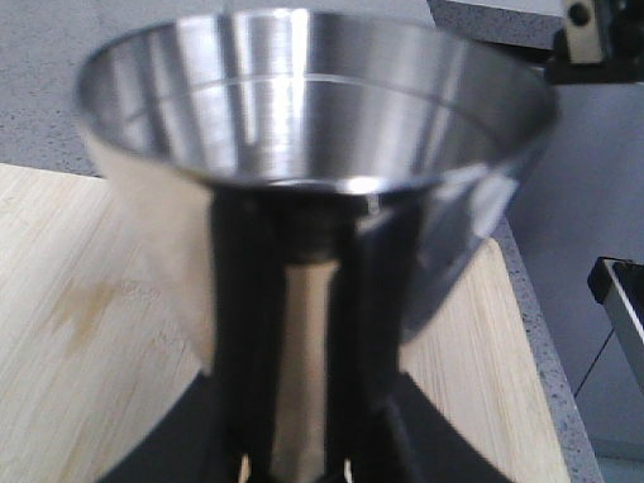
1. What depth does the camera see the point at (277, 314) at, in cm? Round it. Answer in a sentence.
The point at (277, 314) appears at a camera distance of 7 centimeters.
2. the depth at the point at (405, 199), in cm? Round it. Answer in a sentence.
The z-distance from the camera to the point at (405, 199) is 6 centimeters.
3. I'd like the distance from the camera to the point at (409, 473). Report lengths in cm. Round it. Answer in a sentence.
The distance between the lens and the point at (409, 473) is 7 centimeters.
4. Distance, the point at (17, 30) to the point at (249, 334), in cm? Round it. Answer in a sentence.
The point at (17, 30) and the point at (249, 334) sit about 48 centimeters from each other.
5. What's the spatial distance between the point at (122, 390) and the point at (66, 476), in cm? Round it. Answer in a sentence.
Taking depth into account, the point at (122, 390) and the point at (66, 476) are 3 centimeters apart.
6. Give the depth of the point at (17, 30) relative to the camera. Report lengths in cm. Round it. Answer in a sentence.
Along the camera's viewing axis, the point at (17, 30) is 46 centimeters out.
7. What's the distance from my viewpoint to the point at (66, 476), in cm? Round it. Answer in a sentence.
The distance from the camera to the point at (66, 476) is 18 centimeters.
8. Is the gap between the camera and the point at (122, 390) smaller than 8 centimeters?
No.
